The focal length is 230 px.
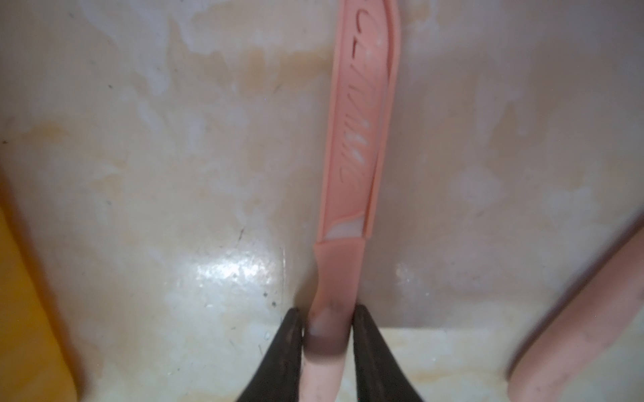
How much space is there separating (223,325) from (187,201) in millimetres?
56

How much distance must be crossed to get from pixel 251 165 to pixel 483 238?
0.303 ft

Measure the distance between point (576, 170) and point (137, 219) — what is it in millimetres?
165

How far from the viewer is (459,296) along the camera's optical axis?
9.4 cm

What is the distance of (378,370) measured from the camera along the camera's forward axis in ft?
0.211

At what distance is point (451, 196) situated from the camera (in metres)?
0.084

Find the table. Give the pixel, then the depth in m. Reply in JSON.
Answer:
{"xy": [140, 174], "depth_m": 0.085}

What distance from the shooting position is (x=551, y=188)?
0.081 meters

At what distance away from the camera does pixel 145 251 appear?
0.308 ft

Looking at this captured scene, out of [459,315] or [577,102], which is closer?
[577,102]

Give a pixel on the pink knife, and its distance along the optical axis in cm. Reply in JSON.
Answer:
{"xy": [355, 140], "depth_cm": 7.6}

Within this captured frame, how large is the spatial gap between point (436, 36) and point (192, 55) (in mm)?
79

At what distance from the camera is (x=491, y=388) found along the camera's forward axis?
4.18 inches

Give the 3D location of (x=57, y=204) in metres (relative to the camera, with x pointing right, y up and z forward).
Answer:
(-0.105, -0.002, 0.089)

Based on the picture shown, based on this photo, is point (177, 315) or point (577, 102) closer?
point (577, 102)

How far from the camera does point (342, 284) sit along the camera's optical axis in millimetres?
89

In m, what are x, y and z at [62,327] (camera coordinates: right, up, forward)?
(-0.121, -0.056, 0.105)

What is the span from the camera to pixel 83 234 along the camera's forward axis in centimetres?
9.2
